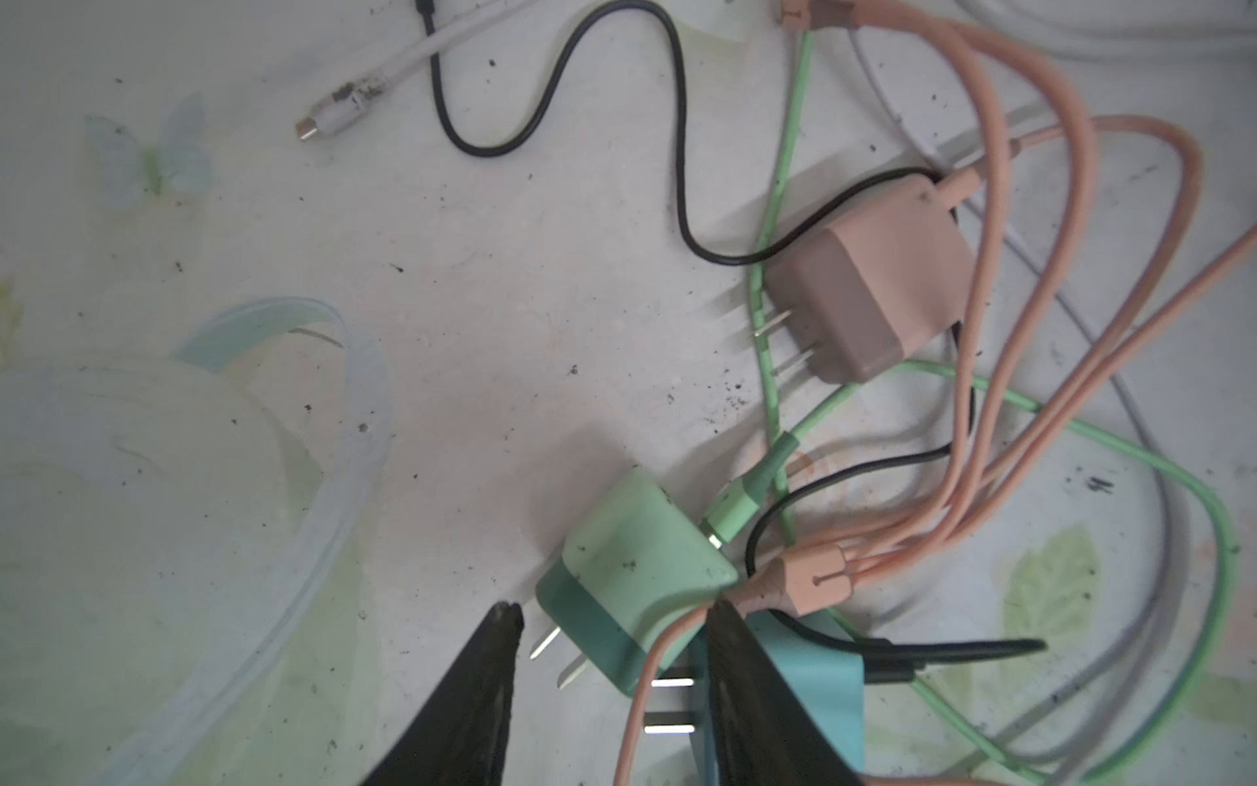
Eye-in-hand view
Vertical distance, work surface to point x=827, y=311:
2.5 cm.
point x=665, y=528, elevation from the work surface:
2.5 cm.
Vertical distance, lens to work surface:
14.7 cm.
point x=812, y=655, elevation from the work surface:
2.4 cm.
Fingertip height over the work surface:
5.3 cm.
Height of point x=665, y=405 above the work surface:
0.0 cm.
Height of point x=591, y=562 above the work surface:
2.6 cm.
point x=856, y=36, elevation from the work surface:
0.0 cm.
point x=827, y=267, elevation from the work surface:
2.6 cm.
